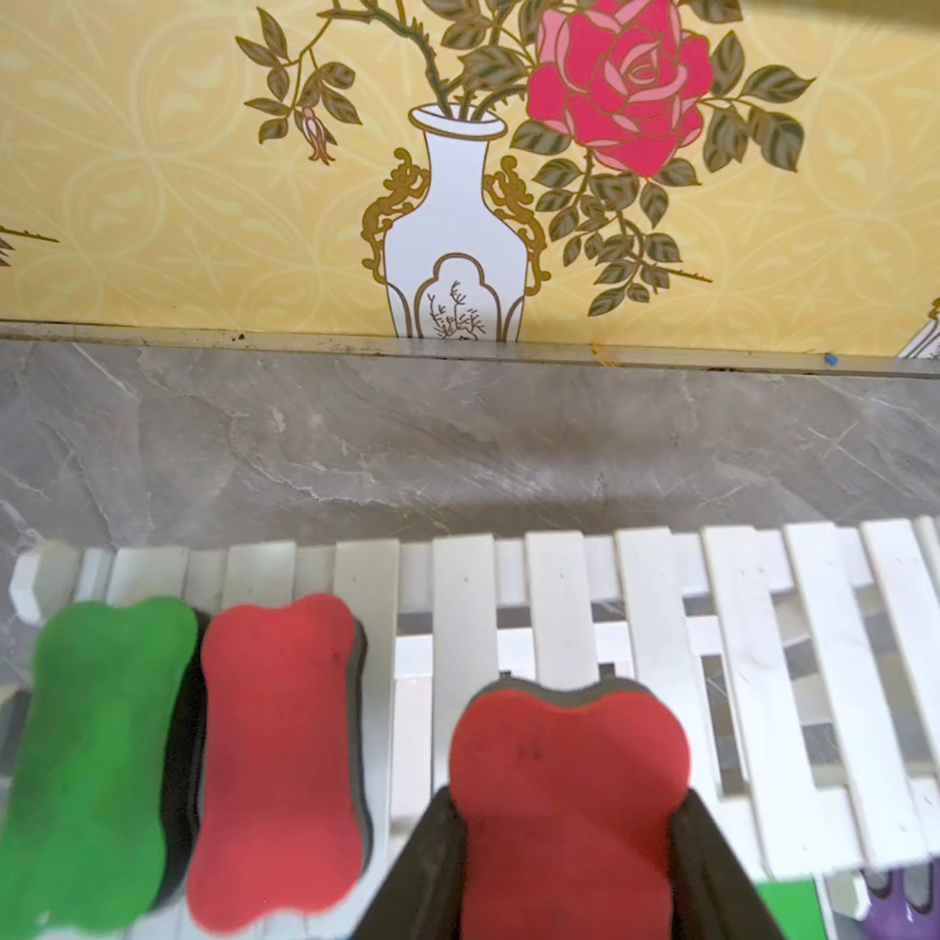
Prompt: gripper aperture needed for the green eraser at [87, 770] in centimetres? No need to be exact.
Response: Edge to edge, the green eraser at [87, 770] spans 4cm.

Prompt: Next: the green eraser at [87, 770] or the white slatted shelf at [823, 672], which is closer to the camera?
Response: When the green eraser at [87, 770] and the white slatted shelf are compared by distance to the camera, the closer is the green eraser.

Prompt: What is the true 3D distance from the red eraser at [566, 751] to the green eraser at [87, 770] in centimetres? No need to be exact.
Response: The Euclidean distance from the red eraser at [566, 751] to the green eraser at [87, 770] measures 13cm.

